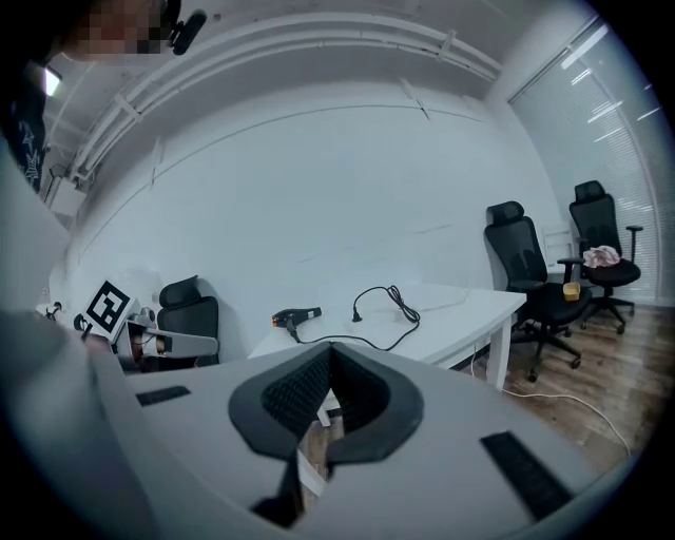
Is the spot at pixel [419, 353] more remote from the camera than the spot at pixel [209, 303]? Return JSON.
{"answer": false}

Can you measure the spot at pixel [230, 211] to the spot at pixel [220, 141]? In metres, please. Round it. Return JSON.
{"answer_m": 0.65}

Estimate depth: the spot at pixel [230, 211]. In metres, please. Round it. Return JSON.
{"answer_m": 0.86}

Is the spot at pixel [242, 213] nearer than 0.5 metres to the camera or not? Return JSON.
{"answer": false}

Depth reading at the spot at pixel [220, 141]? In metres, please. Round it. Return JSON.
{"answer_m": 0.86}

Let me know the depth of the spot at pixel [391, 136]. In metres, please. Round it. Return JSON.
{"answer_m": 0.93}

